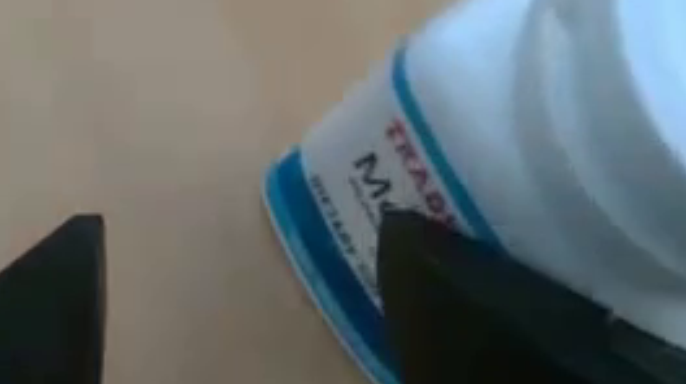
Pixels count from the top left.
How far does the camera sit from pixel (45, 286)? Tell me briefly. 7.9 centimetres, roughly.
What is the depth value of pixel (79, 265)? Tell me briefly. Looks like 8.5 centimetres.
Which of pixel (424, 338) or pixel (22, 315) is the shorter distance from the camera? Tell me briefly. It looks like pixel (22, 315) is nearer.
